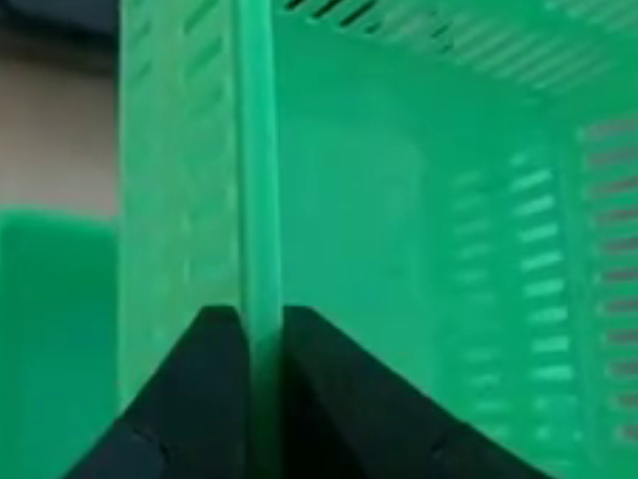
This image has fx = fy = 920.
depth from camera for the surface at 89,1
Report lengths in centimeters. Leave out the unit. 34.5
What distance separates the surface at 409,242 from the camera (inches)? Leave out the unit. 8.0
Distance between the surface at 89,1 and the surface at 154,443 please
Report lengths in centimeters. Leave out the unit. 30.5
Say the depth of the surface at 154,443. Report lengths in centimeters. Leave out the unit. 7.0
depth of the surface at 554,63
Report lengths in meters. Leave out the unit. 0.228
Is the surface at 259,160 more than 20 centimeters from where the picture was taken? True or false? false
